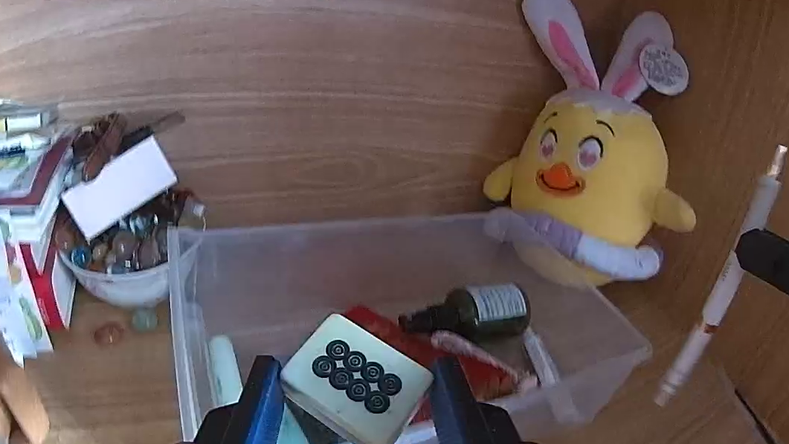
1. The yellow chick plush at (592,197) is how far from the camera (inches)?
Roughly 13.2 in
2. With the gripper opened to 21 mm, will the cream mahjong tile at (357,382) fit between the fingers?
No
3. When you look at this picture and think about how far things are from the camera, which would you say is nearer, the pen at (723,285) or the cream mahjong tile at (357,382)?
The cream mahjong tile
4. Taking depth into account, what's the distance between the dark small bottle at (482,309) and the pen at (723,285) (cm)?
Roughly 16.0 cm
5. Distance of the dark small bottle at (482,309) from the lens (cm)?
Roughly 29.4 cm
